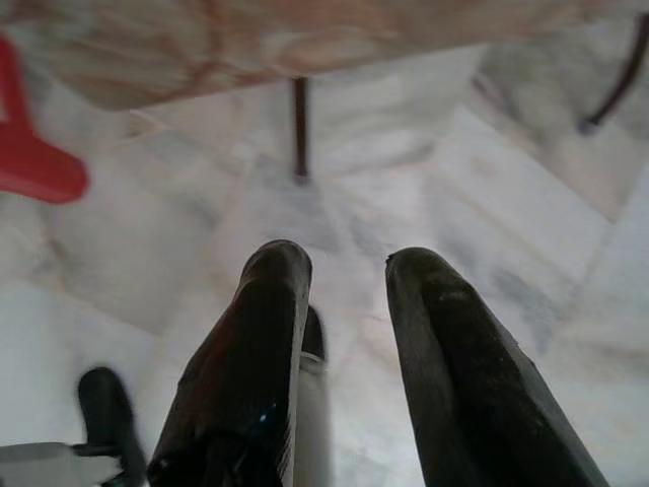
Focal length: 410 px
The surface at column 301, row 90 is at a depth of 52.4 cm.
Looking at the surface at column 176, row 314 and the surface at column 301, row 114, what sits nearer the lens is the surface at column 301, row 114.
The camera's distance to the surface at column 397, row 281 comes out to 9.1 cm.
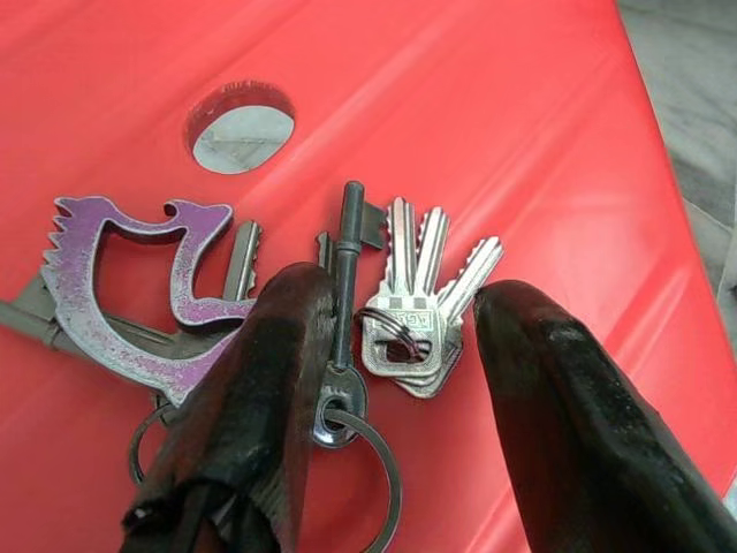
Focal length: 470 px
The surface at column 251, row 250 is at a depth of 11.4 cm.
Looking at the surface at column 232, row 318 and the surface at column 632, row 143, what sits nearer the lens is the surface at column 232, row 318.
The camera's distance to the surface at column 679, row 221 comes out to 13.2 cm.
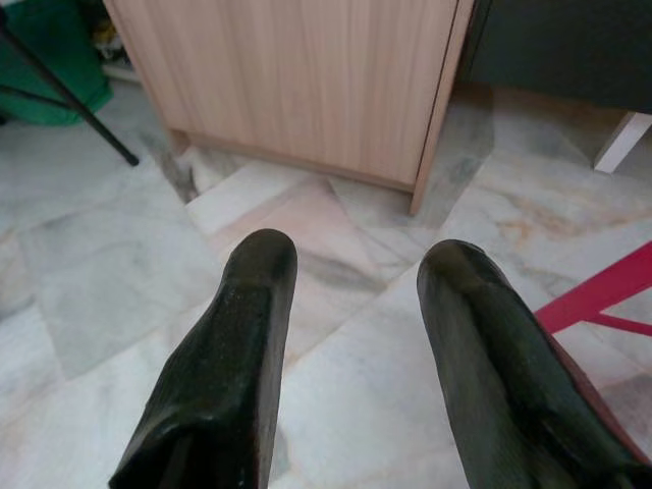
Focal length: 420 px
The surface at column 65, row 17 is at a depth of 91.6 cm.
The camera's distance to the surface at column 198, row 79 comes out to 74.3 cm.
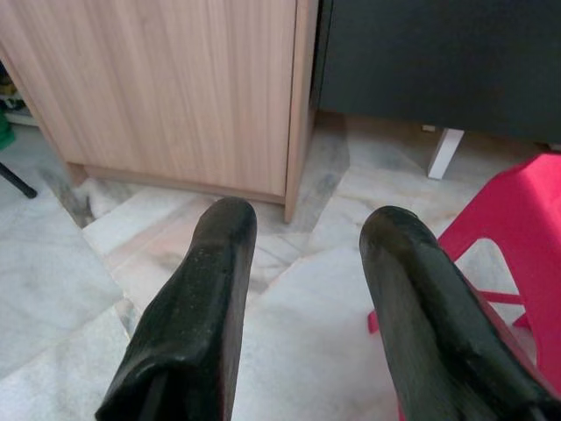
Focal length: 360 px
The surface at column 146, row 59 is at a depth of 60.9 cm.
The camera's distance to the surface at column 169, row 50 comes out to 59.0 cm.
